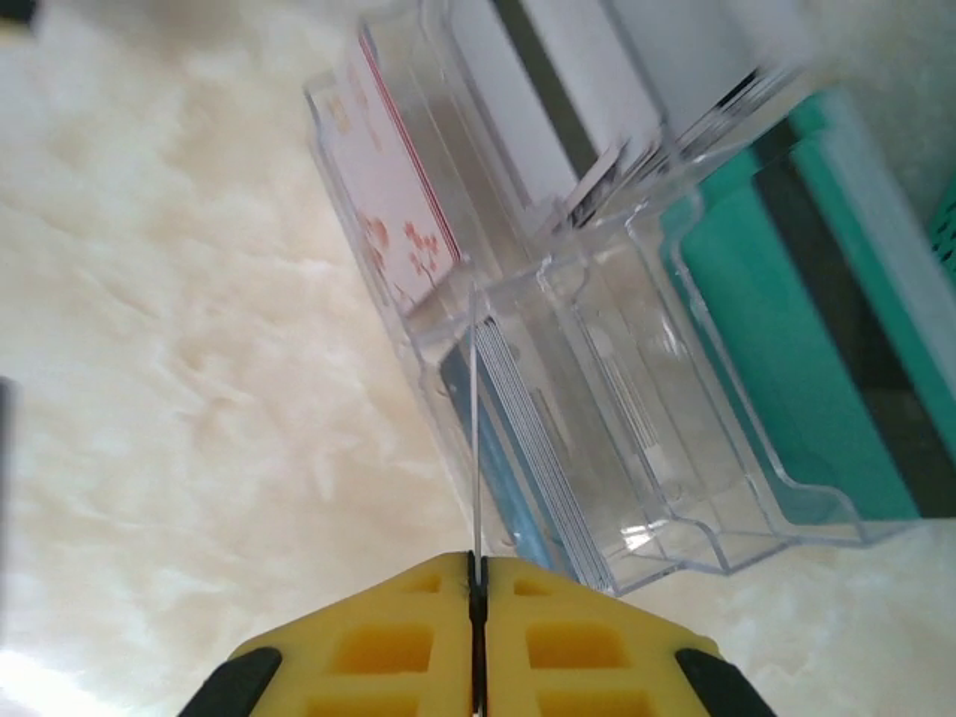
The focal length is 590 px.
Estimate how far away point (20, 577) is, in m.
0.204
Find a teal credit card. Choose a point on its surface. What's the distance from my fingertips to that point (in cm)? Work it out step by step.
Where the fingertips would meet: at (482, 586), depth ≈ 9.3 cm
Teal credit card: at (852, 399), depth ≈ 13.3 cm
Forward = object depth - fingertip depth = 13.3 - 9.3 = 4.0 cm
Right of the fingertips ≈ 8.5 cm
Down from the fingertips ≈ -2.7 cm
Straight-line distance = √(forward² + right² + down²) = √(4.0² + 8.5² + (-2.7)²) = 9.8 cm
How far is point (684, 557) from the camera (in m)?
0.225
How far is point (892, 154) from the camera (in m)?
0.260
